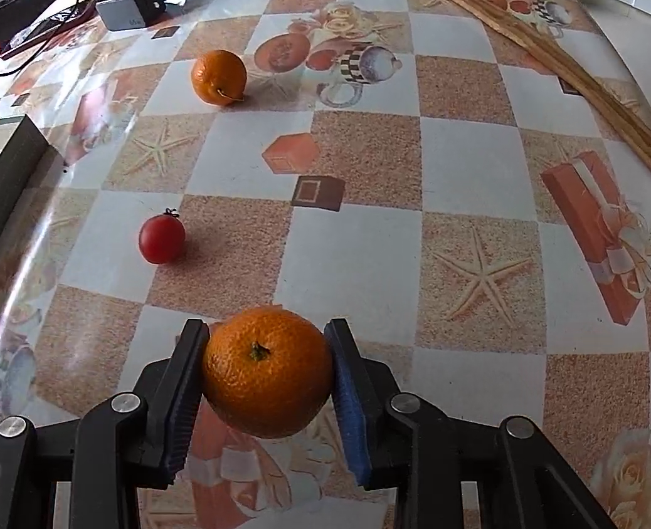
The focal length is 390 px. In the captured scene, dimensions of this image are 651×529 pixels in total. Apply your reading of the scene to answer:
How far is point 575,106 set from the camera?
0.671 feet

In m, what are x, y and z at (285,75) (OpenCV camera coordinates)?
(-0.024, -0.127, 0.237)

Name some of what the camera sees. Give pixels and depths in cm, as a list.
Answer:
- table (463, 153): 19.6 cm
- mandarin (267, 371): 9.3 cm

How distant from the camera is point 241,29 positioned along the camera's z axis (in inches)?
10.72

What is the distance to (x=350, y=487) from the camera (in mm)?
133

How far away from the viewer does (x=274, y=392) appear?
0.092m

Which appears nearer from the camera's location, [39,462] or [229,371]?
[39,462]

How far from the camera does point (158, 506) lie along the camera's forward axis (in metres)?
0.131

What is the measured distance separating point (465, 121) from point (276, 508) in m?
0.217

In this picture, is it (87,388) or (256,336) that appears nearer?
(256,336)

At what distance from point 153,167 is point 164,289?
0.276 ft

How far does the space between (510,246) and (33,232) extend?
279mm

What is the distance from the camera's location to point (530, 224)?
0.571ft

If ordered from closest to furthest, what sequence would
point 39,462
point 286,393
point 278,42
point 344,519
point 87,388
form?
1. point 39,462
2. point 286,393
3. point 344,519
4. point 87,388
5. point 278,42

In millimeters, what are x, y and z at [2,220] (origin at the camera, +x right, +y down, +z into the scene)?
(-227, -26, 203)

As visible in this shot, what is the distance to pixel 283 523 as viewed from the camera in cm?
12.8

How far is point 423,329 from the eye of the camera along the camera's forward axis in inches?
6.26

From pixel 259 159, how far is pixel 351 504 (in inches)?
6.96
